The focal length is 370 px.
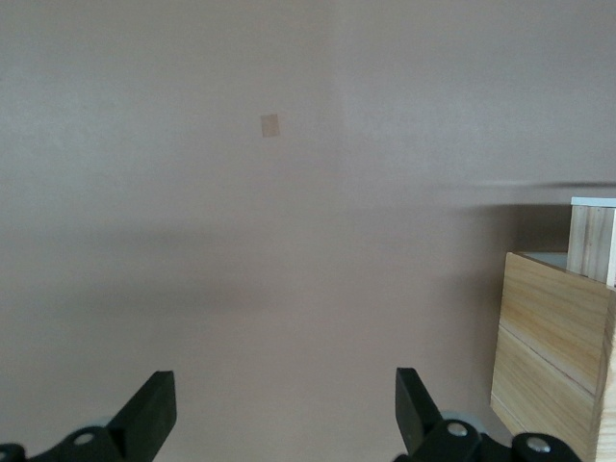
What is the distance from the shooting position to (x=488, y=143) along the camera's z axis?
0.532 metres

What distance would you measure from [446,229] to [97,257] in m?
0.515

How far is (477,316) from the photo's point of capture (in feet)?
1.882

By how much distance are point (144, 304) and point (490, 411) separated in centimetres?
57.2

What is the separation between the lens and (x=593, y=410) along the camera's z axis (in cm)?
38.5

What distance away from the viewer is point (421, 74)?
1.691 feet

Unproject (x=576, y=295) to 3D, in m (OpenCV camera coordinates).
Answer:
(0.298, 0.068, 0.415)

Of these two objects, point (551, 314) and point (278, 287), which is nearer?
point (551, 314)

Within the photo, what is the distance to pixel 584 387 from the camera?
39.8 cm

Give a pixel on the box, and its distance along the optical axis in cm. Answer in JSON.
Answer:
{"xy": [553, 337], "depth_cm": 44.9}

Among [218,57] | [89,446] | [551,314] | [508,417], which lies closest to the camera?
[89,446]

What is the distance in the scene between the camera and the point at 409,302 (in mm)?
568

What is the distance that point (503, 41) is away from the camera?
511mm

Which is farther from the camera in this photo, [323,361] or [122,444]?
[323,361]

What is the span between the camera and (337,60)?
1.672ft

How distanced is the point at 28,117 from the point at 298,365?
52.6 cm

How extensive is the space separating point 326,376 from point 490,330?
265mm

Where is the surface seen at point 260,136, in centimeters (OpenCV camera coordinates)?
(-7.1, -13.9, 52.3)
